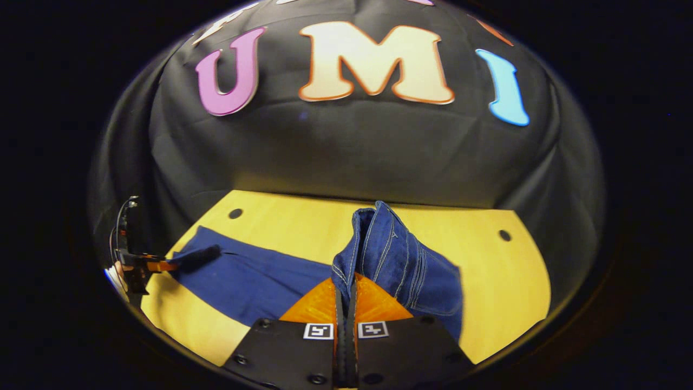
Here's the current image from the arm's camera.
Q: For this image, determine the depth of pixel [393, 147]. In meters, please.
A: 0.492 meters
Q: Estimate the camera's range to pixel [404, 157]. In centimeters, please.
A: 51.0 centimeters
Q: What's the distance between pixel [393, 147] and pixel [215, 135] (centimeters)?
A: 67.0 centimeters
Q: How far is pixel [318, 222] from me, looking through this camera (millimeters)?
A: 614 millimeters
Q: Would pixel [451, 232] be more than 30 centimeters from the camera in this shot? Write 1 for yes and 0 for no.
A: 1
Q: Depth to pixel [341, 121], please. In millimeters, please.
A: 453 millimeters
